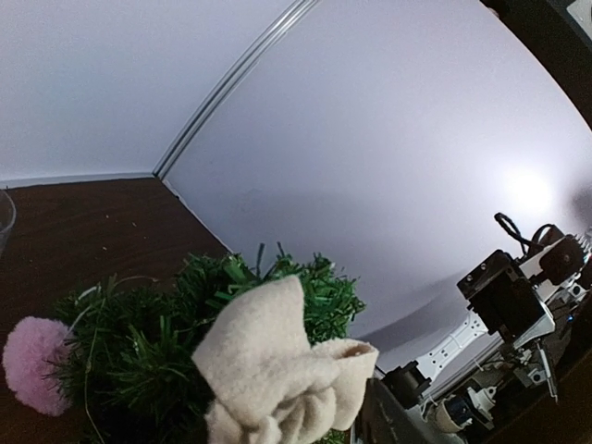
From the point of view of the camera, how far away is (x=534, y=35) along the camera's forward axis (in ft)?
4.95

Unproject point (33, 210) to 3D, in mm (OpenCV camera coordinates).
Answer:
(-407, -33, 346)

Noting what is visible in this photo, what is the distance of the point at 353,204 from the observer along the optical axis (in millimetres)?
739

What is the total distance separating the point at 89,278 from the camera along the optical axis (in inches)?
14.15

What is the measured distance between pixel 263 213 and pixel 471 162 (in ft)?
1.76

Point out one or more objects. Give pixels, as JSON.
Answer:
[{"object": "pink pompom", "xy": [32, 364]}]

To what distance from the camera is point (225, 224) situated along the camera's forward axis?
79.9cm

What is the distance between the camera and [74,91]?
0.36m

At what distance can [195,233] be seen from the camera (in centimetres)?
68.4

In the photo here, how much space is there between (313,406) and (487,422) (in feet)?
5.39

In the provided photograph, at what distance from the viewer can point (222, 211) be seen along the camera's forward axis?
795 millimetres

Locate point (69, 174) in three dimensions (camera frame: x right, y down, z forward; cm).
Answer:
(-45.7, -11.3, 48.4)

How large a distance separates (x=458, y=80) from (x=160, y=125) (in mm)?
730

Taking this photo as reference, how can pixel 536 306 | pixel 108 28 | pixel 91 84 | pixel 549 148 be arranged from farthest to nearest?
1. pixel 549 148
2. pixel 91 84
3. pixel 108 28
4. pixel 536 306

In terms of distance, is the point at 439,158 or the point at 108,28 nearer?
the point at 108,28

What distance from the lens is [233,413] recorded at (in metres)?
0.07

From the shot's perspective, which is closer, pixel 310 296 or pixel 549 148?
pixel 310 296

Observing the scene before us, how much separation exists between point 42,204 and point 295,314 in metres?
0.50
